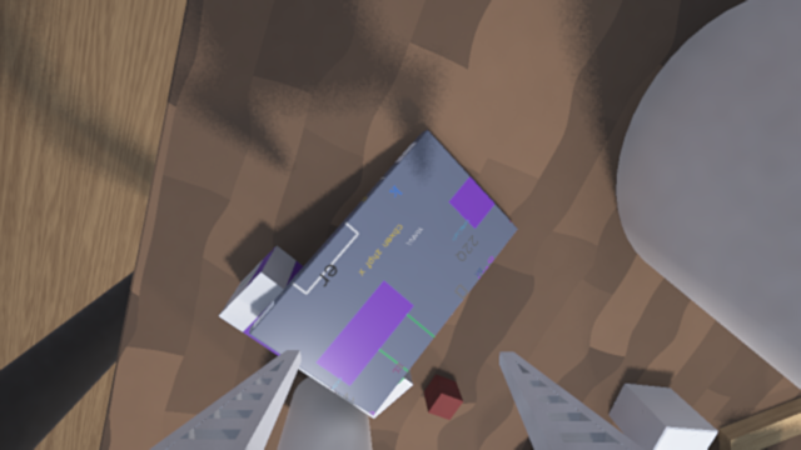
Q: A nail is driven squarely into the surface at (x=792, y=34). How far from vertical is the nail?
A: roughly 81°
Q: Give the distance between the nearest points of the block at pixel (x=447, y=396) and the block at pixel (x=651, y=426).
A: roughly 0.14 metres
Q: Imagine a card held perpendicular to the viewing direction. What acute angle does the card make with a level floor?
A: roughly 20°
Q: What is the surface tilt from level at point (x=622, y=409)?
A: roughly 90°
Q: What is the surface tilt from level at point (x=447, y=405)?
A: roughly 0°
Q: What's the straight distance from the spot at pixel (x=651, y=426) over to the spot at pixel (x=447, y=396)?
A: roughly 0.15 metres
